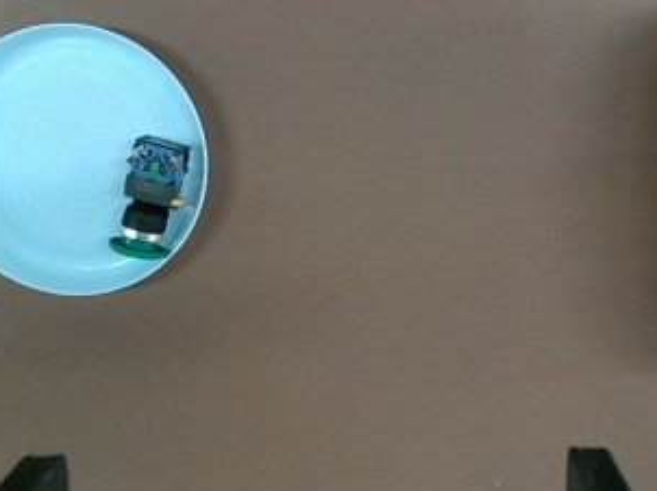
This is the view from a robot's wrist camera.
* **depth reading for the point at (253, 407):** 63 cm
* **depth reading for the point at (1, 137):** 59 cm
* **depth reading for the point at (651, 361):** 60 cm
